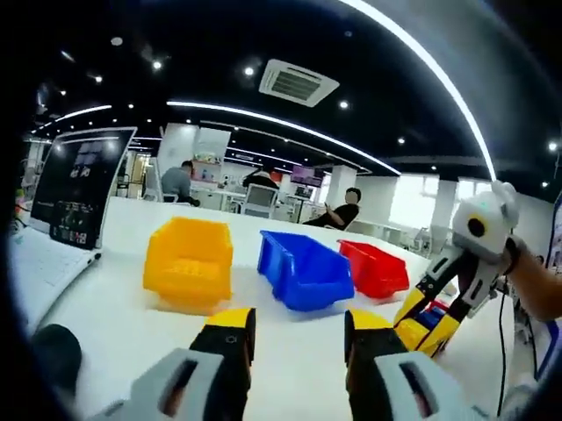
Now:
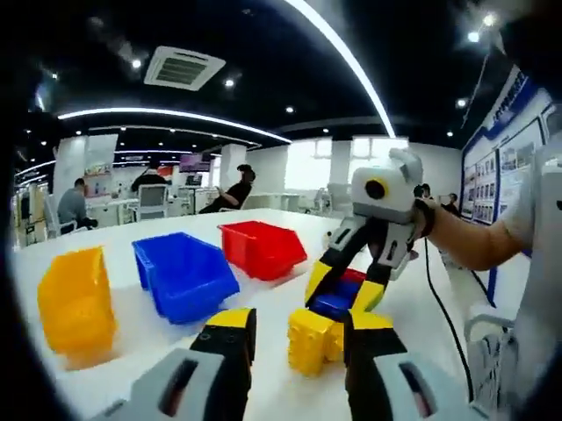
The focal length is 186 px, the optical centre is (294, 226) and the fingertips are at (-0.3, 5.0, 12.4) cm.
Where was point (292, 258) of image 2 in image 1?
[397, 284]
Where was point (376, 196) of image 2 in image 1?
[476, 233]
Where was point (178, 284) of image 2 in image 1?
[302, 276]
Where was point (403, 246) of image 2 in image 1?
[486, 288]
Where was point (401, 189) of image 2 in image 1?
[498, 231]
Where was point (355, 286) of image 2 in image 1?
[436, 318]
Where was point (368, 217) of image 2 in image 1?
[464, 249]
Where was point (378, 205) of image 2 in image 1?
[476, 242]
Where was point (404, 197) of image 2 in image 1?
[499, 240]
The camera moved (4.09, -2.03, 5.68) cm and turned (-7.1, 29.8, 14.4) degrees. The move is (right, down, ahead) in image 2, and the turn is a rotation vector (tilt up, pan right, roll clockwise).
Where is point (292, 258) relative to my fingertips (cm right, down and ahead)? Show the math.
Same point in image 1: (397, 284)
Lens distortion: too large to triangulate
Depth by eye: about 35.3 cm
Right of the camera: about -0.2 cm
Down from the camera: about 6.0 cm
From the fingertips = (right, down, depth) - fingertips = (-0.2, 6.0, 35.3) - (-0.3, 5.0, 12.4) = (0.1, 1.0, 22.9) cm
Between the fingers? no
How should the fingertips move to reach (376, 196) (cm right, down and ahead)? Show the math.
Same point in image 1: (476, 233)
Lens distortion: too large to triangulate
Depth by eye: about 18.4 cm
Right of the camera: about 8.8 cm
Down from the camera: about -3.3 cm
From the fingertips = (right, down, depth) - fingertips = (8.8, -3.3, 18.4) - (-0.3, 5.0, 12.4) = (9.1, -8.3, 6.0) cm
Between the fingers? no
